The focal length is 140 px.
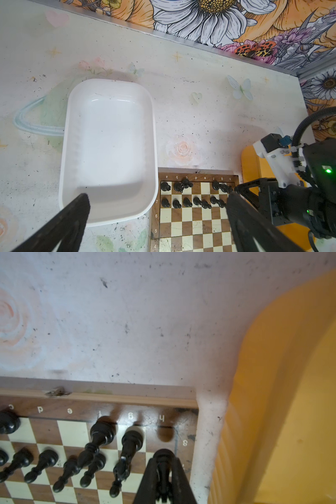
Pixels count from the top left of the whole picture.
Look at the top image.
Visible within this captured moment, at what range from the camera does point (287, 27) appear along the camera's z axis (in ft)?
1.546

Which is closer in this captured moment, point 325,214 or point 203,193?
point 325,214

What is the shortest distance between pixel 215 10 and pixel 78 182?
544 mm

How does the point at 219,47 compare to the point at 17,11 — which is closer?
the point at 17,11

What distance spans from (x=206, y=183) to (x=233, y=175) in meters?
0.089

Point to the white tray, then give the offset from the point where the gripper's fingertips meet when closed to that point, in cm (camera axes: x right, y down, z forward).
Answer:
(106, 142), offset (-13.3, -1.4, 21.7)

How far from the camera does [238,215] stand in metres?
0.087

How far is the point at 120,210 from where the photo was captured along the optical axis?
0.878 feet

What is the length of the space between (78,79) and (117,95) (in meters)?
0.100

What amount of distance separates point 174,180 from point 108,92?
0.245 m

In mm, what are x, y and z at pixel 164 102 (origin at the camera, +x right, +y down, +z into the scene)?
(-13, -62, 392)

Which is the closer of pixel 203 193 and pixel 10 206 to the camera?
pixel 10 206

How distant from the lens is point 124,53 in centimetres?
38.4

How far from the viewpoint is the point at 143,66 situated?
0.396m

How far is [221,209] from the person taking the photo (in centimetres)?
36.2

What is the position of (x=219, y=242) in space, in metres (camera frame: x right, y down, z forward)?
(0.116, 0.250, 0.342)

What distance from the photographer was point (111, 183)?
0.299 metres

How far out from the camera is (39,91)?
289 millimetres
